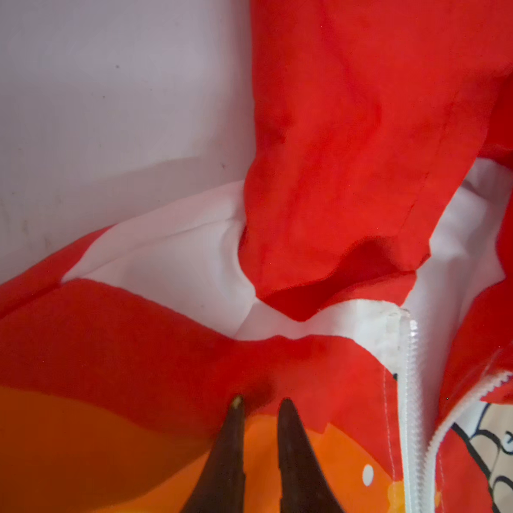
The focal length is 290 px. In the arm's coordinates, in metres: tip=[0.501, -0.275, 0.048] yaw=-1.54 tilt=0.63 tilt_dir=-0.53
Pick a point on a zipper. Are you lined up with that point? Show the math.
Zipper: at (411, 399)
Going straight down, the gripper lands at: (245, 399)
Error right in the image: about 0.091 m
Error up in the image: about -0.018 m
Image right, in the arm's axes = (cos(yaw), sin(yaw)) = (cos(-1.54), sin(-1.54)) = (0.031, -1.000)
Image up, in the arm's axes = (-sin(yaw), cos(yaw)) = (1.000, 0.031)
Move = error right * image right + error up * image up = 0.091 * (0.031, -1.000) + (-0.018) * (1.000, 0.031) = (-0.015, -0.092) m
Goal = tip + move = (0.501, -0.275) + (-0.015, -0.092) = (0.486, -0.367) m
Distance to move = sqrt((-0.015)^2 + (-0.092)^2) = 0.093 m
Lined up (within 0.02 m)? 0.093 >= 0.02, so no
